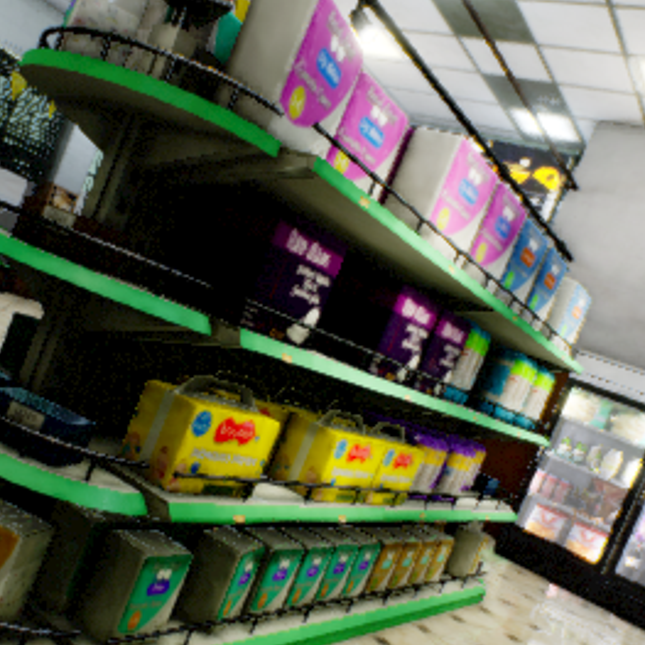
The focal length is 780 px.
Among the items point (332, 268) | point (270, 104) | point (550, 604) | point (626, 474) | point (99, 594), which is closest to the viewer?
point (270, 104)

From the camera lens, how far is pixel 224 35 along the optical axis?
2.97 m

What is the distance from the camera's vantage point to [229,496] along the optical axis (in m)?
2.83

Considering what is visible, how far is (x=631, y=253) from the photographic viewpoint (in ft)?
30.7

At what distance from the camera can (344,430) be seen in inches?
144

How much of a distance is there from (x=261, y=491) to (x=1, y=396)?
1190 mm

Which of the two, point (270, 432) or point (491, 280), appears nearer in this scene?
point (270, 432)

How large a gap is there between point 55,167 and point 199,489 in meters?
13.0

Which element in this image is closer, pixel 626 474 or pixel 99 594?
pixel 99 594

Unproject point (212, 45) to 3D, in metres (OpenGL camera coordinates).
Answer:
(-0.43, 1.02, -2.94)

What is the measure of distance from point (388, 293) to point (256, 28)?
4.32 ft

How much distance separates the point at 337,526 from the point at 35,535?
88.4 inches

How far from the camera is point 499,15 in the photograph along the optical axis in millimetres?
8148

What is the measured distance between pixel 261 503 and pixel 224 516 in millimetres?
270

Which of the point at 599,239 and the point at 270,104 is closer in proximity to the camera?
the point at 270,104

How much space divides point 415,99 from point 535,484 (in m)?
5.70

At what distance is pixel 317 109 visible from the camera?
8.90 ft

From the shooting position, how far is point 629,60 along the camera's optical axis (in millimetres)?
8122

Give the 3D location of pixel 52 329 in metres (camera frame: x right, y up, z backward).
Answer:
(-0.93, -0.03, -2.59)

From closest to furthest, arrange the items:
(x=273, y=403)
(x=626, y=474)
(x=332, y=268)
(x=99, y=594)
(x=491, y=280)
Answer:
1. (x=99, y=594)
2. (x=332, y=268)
3. (x=273, y=403)
4. (x=491, y=280)
5. (x=626, y=474)

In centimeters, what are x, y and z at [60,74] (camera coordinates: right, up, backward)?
(-84, 78, -243)

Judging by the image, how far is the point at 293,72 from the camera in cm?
248

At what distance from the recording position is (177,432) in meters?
2.55
